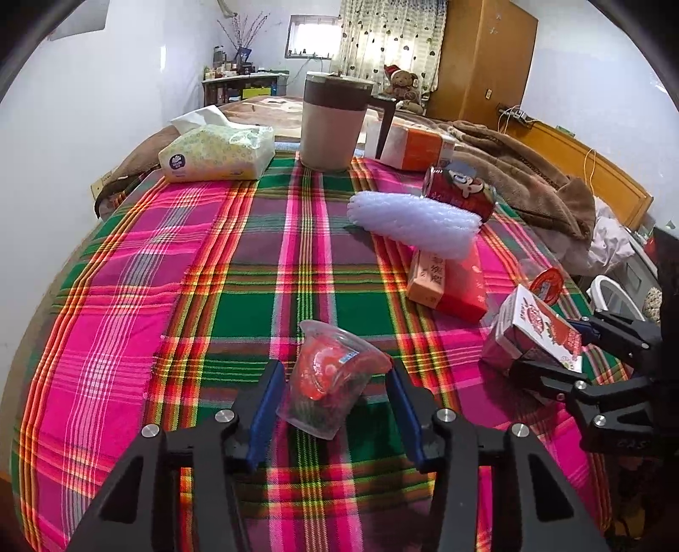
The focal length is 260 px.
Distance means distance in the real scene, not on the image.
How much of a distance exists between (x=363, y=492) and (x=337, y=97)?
1.155 feet

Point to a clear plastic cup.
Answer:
(333, 378)

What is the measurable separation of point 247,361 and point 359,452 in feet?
0.24

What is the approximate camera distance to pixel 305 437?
110 millimetres

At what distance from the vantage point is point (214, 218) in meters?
0.21

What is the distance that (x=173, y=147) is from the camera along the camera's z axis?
0.23 m

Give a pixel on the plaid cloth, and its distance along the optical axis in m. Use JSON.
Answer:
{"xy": [170, 276], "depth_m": 0.162}

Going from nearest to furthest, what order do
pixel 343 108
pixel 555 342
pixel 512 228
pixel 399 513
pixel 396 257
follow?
pixel 399 513 → pixel 555 342 → pixel 396 257 → pixel 343 108 → pixel 512 228

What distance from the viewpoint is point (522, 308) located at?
0.13 m

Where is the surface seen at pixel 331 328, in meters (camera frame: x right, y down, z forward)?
(-0.002, 0.014, 0.116)

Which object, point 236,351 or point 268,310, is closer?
point 236,351

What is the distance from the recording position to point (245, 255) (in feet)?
0.61

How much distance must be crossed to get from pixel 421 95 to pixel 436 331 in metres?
2.76

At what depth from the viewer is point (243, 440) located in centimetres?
6.8

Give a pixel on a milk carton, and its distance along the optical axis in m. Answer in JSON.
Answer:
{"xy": [537, 331], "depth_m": 0.124}

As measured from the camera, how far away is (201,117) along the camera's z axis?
0.797 ft

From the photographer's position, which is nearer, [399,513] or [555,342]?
[399,513]

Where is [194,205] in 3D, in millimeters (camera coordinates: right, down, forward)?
(-148, -96, 229)

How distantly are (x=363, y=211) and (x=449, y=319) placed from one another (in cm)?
11.1

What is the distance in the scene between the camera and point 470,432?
6.6cm
